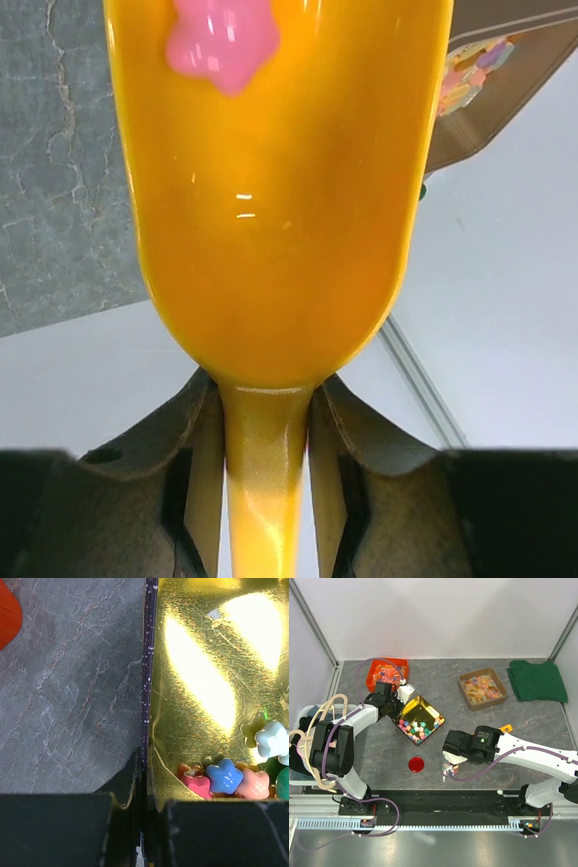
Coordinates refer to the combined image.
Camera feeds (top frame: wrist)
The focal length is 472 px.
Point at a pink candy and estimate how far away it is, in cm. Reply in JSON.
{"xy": [222, 36], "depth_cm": 8.5}
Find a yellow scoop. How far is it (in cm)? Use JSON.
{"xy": [275, 205], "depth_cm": 10.0}
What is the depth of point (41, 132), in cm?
28.4
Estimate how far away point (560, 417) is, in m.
0.651
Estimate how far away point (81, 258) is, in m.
0.436
